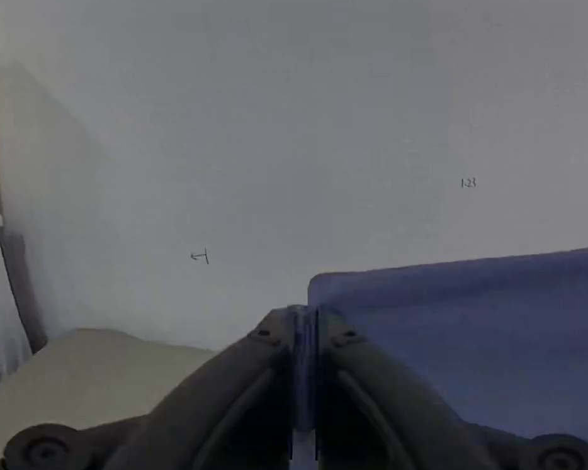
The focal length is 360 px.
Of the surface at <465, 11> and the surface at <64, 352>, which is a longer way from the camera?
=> surface at <64, 352>
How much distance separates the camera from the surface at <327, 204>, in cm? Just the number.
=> 80.1
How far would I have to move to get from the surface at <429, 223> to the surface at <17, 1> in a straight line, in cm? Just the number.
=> 132.5
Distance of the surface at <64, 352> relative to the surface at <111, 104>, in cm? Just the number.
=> 67.4
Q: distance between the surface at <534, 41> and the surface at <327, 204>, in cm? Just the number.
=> 64.3
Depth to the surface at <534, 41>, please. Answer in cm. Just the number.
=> 62.9
